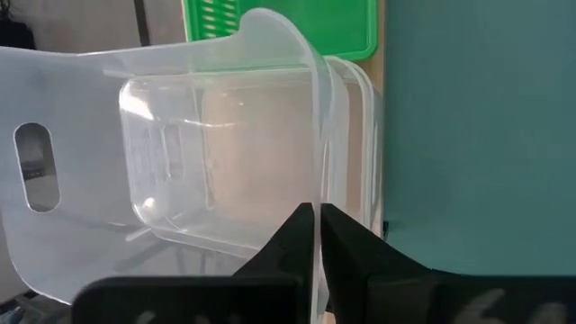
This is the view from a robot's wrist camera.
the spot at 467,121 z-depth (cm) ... 26
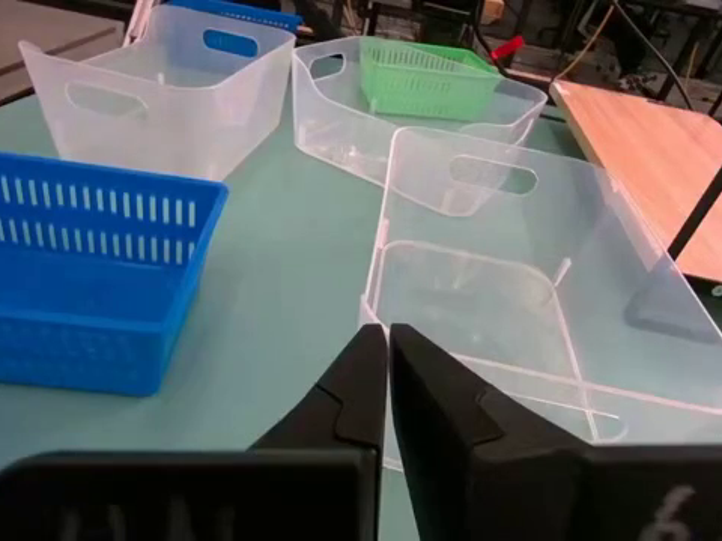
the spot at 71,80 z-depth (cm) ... 31
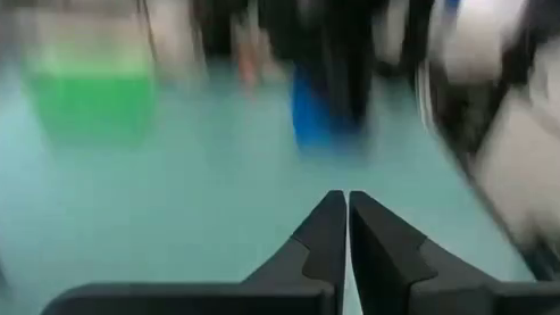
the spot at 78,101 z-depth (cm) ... 64
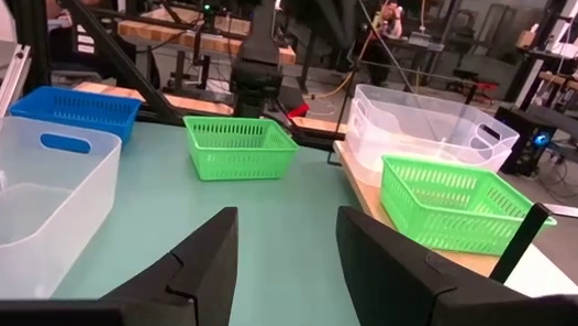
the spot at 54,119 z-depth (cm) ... 46
